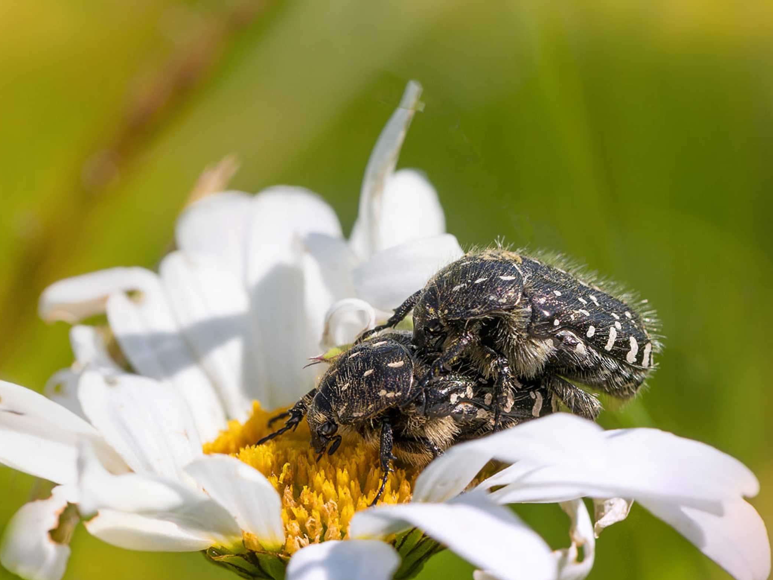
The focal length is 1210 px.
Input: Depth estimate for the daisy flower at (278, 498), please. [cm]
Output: 4.9 cm
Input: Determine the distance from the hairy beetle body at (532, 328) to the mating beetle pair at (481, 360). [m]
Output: 0.003 m
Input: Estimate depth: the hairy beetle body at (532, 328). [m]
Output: 0.051 m
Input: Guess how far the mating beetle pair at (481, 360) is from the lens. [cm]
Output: 5.4 cm
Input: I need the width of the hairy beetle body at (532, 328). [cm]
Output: 0.6 cm
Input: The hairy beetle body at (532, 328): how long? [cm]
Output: 1.1 cm
